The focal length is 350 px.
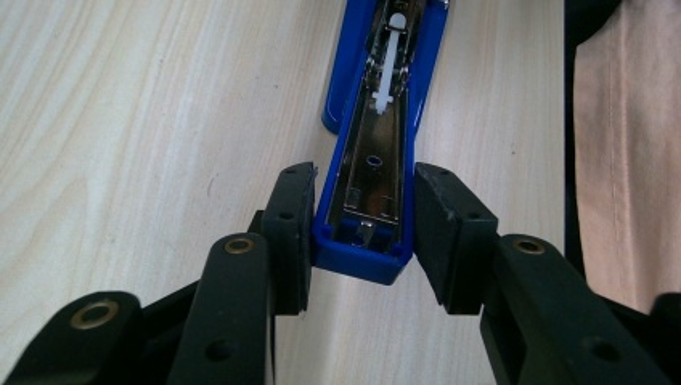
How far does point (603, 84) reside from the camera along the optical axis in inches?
7.64

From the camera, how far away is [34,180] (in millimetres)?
161

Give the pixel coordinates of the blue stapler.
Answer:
[370,161]

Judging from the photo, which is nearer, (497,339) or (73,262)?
(497,339)

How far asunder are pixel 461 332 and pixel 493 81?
0.14m

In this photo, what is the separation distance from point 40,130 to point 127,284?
0.09 m

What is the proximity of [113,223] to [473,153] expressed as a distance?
0.591ft

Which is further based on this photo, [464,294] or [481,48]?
[481,48]

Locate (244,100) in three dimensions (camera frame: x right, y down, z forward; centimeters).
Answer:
(-5.0, -4.8, 18.0)

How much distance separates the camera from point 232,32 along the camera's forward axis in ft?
0.62

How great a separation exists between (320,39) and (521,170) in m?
0.13

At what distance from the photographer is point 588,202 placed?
19.4 centimetres

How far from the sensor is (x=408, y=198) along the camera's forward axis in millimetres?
91

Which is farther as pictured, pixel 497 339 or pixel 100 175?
pixel 100 175

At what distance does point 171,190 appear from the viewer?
16.5 cm

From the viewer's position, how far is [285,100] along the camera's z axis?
0.18 metres

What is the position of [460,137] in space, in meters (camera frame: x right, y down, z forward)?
(0.064, -0.030, 0.187)

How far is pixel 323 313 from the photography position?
0.16m
